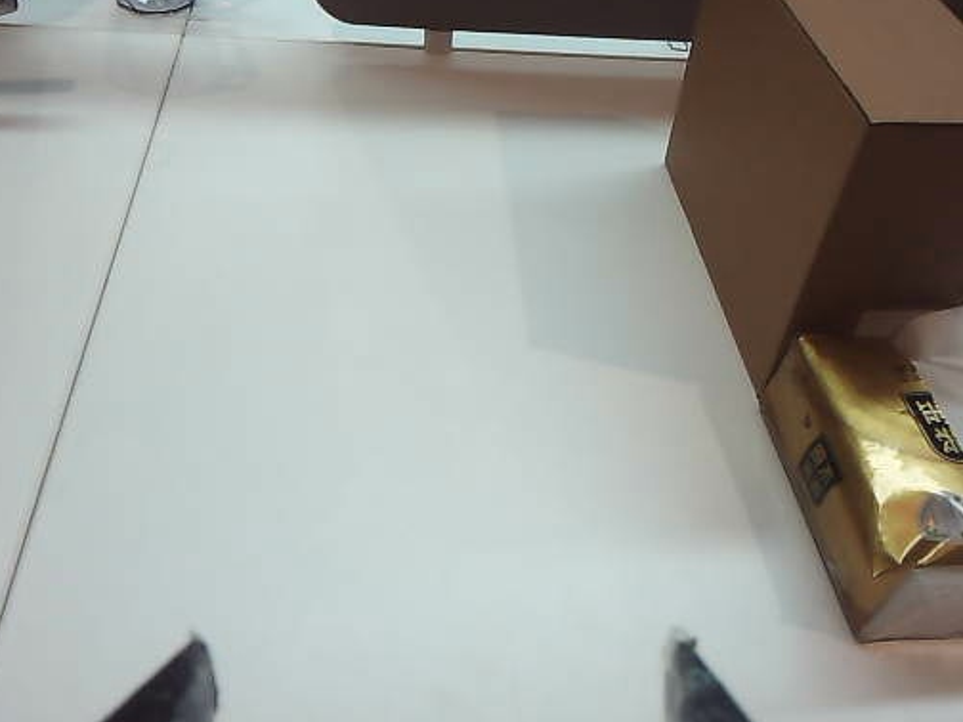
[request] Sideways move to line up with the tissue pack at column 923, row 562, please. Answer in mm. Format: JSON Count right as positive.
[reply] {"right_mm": 168}
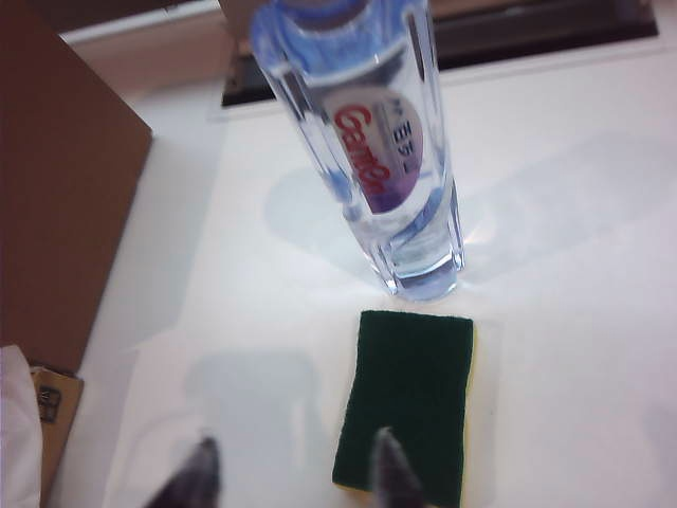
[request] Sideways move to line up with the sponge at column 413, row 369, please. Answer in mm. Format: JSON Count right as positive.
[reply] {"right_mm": 46}
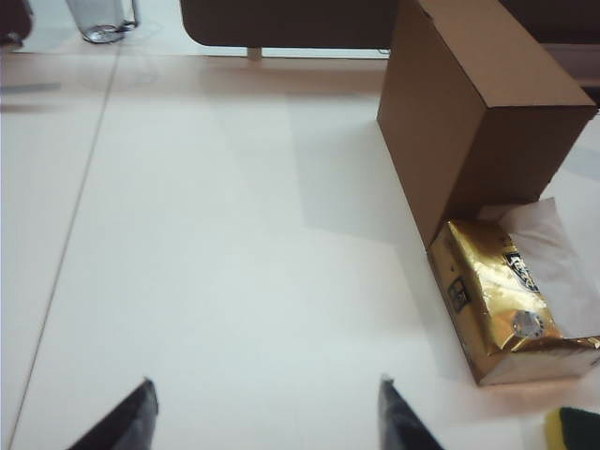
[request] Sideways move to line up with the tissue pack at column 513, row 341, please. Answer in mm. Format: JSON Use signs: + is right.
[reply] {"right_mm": 161}
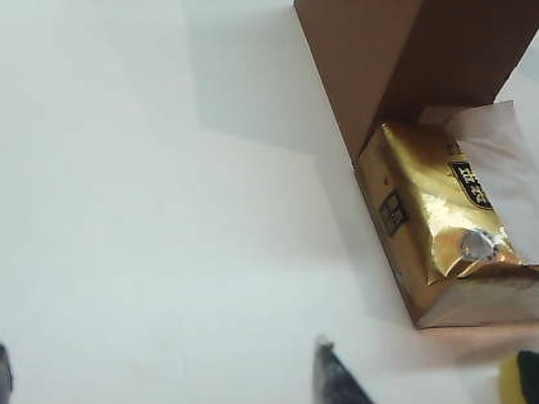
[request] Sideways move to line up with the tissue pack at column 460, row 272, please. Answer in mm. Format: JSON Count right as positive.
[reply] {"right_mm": 152}
